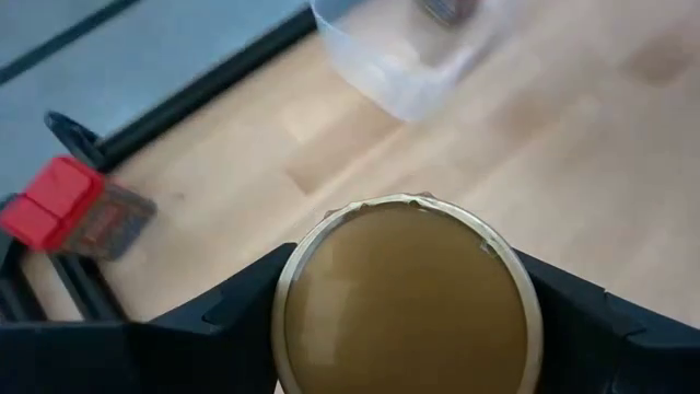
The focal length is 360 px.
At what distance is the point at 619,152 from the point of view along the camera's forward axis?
351 mm

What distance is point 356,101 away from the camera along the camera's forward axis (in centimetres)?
36.6

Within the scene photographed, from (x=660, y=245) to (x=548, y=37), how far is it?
241 millimetres

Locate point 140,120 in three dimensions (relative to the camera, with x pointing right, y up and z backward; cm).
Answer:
(-20.7, 7.8, -34.1)

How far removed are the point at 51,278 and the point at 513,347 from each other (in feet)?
1.29

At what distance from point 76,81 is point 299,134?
1411mm

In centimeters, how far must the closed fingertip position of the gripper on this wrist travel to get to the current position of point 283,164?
25.6

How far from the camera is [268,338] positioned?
0.260ft

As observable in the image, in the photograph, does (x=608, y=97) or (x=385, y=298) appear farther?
(x=608, y=97)

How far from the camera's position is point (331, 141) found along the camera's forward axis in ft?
1.16

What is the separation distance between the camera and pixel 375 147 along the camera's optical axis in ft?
1.16

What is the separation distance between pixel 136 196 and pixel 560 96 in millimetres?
424

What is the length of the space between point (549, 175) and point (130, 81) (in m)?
1.45

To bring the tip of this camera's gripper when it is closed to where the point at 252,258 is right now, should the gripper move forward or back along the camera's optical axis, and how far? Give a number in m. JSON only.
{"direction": "forward", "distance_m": 0.213}

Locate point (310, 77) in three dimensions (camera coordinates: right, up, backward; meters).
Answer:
(-0.046, 0.131, -0.373)

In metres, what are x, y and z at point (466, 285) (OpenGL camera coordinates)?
(0.025, -0.019, -0.078)

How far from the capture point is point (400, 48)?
38.3 centimetres

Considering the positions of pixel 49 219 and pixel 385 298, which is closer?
pixel 385 298

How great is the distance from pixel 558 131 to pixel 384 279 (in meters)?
0.35

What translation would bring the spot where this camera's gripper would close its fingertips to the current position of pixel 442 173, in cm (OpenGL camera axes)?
(7.7, 4.6, -23.5)

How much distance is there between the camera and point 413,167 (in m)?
0.35

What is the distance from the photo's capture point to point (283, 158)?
1.145 ft

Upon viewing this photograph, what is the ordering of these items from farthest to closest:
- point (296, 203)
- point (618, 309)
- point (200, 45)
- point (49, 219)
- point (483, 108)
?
1. point (200, 45)
2. point (483, 108)
3. point (296, 203)
4. point (49, 219)
5. point (618, 309)

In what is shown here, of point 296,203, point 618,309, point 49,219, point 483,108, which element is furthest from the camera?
point 483,108

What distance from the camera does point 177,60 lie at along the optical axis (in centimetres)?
132.0

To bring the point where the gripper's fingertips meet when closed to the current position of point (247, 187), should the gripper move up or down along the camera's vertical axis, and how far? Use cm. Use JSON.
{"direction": "up", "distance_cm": 3.2}

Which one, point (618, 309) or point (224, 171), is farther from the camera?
point (224, 171)
